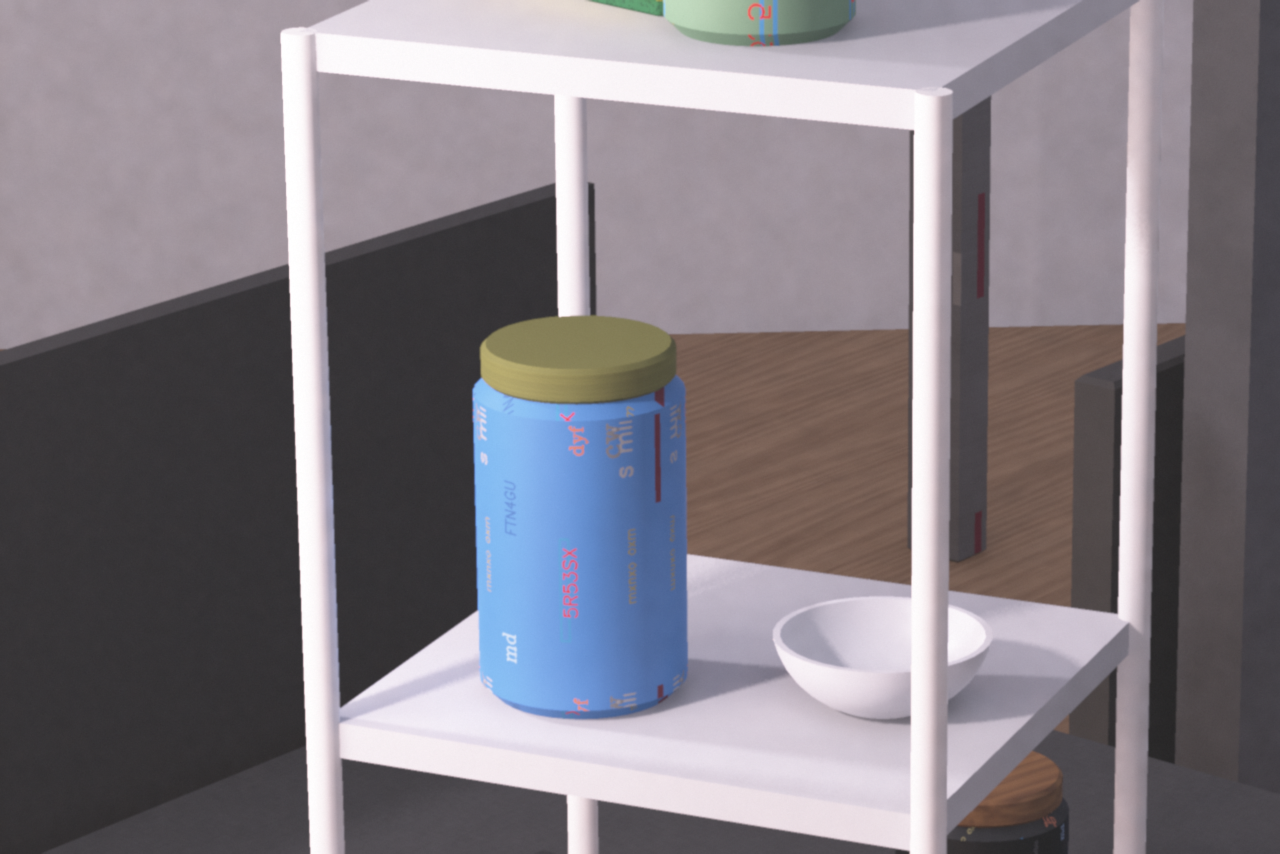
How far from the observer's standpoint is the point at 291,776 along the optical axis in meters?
2.697

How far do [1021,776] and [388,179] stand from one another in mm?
3244

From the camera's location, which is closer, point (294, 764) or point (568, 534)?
point (568, 534)

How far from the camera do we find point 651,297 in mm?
5617

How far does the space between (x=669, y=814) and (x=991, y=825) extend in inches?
12.50

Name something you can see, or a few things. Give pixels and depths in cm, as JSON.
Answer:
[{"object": "bowl", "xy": [871, 653], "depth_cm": 198.1}]

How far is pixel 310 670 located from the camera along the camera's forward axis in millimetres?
1929

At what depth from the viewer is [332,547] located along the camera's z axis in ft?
6.286

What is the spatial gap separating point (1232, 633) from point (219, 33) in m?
2.484

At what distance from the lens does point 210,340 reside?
267.5 cm

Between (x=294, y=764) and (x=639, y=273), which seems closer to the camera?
(x=294, y=764)

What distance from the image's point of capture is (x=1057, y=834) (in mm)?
2380

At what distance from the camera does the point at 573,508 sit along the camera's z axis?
1.905 meters

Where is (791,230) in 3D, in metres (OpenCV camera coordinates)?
(0.178, -0.231, 5.598)

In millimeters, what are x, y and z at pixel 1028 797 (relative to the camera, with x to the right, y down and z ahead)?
(193, 184, 2365)

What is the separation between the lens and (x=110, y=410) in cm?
262.5

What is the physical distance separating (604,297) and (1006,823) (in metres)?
3.279

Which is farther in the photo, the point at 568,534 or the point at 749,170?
the point at 749,170
